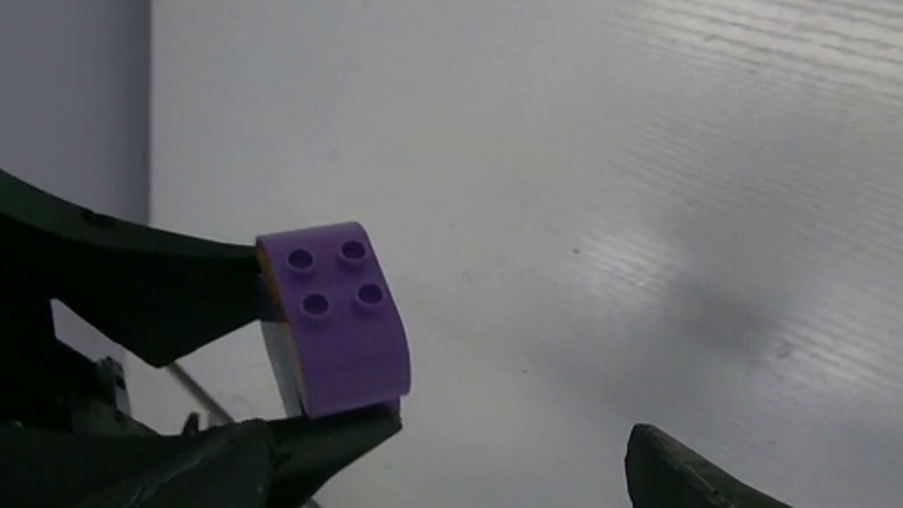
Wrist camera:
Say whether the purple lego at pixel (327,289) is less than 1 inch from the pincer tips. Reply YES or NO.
NO

